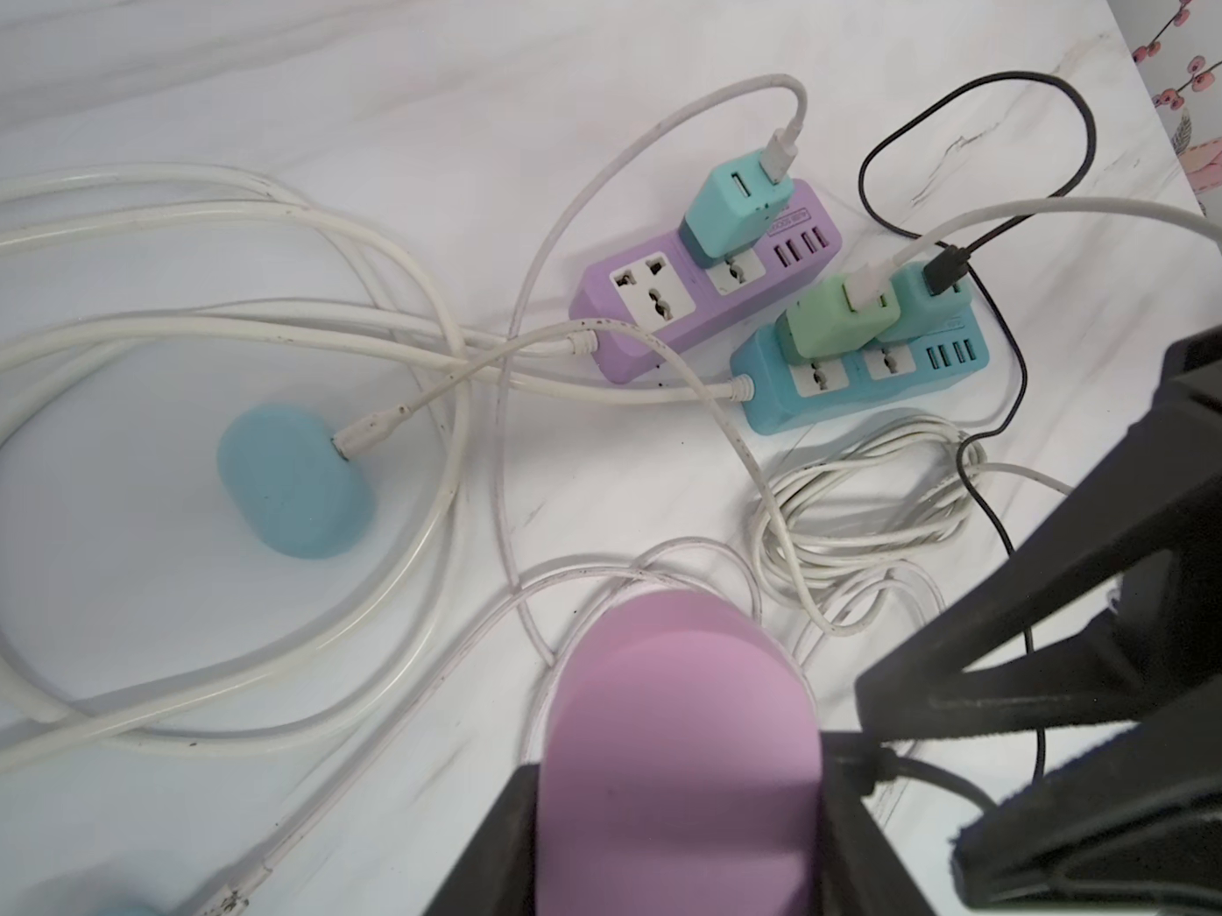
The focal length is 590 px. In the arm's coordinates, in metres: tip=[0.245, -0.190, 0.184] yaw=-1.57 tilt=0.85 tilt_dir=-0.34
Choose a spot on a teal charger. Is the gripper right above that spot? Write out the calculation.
Teal charger: at (734, 208)
Where the gripper would land: (681, 798)
Offset right in the picture ≈ 0.062 m
Offset up in the picture ≈ 0.202 m
Picture right, in the arm's axes = (cos(yaw), sin(yaw)) = (cos(-1.57), sin(-1.57)) = (0.001, -1.000)
Picture up, in the arm's axes = (-sin(yaw), cos(yaw)) = (1.000, 0.001)
Move = offset right · picture right + offset up · picture up = 0.062 · (0.001, -1.000) + 0.202 · (1.000, 0.001) = (0.202, -0.062) m
Target = tip + move = (0.245, -0.190) + (0.202, -0.062) = (0.447, -0.252) m
Distance to move = √(0.202² + (-0.062)²) = 0.211 m
Lined up (within 0.02 m)? 0.211 ≥ 0.02, so no
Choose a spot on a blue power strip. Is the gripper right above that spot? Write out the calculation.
Blue power strip: at (857, 388)
Where the gripper would land: (681, 798)
Offset right in the picture ≈ 0.153 m
Offset up in the picture ≈ 0.153 m
Picture right, in the arm's axes = (cos(yaw), sin(yaw)) = (cos(-1.57), sin(-1.57)) = (0.001, -1.000)
Picture up, in the arm's axes = (-sin(yaw), cos(yaw)) = (1.000, 0.001)
Move = offset right · picture right + offset up · picture up = 0.153 · (0.001, -1.000) + 0.153 · (1.000, 0.001) = (0.153, -0.153) m
Target = tip + move = (0.245, -0.190) + (0.153, -0.153) = (0.398, -0.343) m
Distance to move = √(0.153² + (-0.153)²) = 0.216 m
Lined up (within 0.02 m)? 0.216 ≥ 0.02, so no
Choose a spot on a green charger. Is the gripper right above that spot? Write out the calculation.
Green charger: at (839, 318)
Where the gripper would land: (681, 798)
Offset right in the picture ≈ 0.112 m
Offset up in the picture ≈ 0.159 m
Picture right, in the arm's axes = (cos(yaw), sin(yaw)) = (cos(-1.57), sin(-1.57)) = (0.001, -1.000)
Picture up, in the arm's axes = (-sin(yaw), cos(yaw)) = (1.000, 0.001)
Move = offset right · picture right + offset up · picture up = 0.112 · (0.001, -1.000) + 0.159 · (1.000, 0.001) = (0.159, -0.112) m
Target = tip + move = (0.245, -0.190) + (0.159, -0.112) = (0.404, -0.302) m
Distance to move = √(0.159² + (-0.112)²) = 0.194 m
Lined up (within 0.02 m)? 0.194 ≥ 0.02, so no
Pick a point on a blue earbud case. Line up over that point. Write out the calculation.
Blue earbud case: at (292, 480)
Where the gripper would land: (681, 798)
Offset right in the picture ≈ -0.098 m
Offset up in the picture ≈ 0.081 m
Picture right, in the arm's axes = (cos(yaw), sin(yaw)) = (cos(-1.57), sin(-1.57)) = (0.001, -1.000)
Picture up, in the arm's axes = (-sin(yaw), cos(yaw)) = (1.000, 0.001)
Move = offset right · picture right + offset up · picture up = -0.098 · (0.001, -1.000) + 0.081 · (1.000, 0.001) = (0.081, 0.098) m
Target = tip + move = (0.245, -0.190) + (0.081, 0.098) = (0.326, -0.092) m
Distance to move = √(0.081² + 0.098²) = 0.127 m
Already lined up (within 0.02 m)? 0.127 ≥ 0.02, so no
